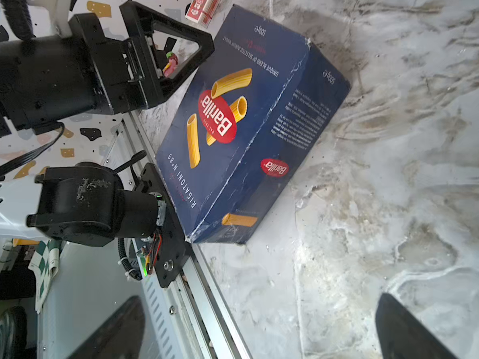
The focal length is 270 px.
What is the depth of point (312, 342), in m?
0.225
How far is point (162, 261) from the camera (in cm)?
37.5
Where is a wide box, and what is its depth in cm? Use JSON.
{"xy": [267, 92], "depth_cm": 22.6}
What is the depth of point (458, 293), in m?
0.172
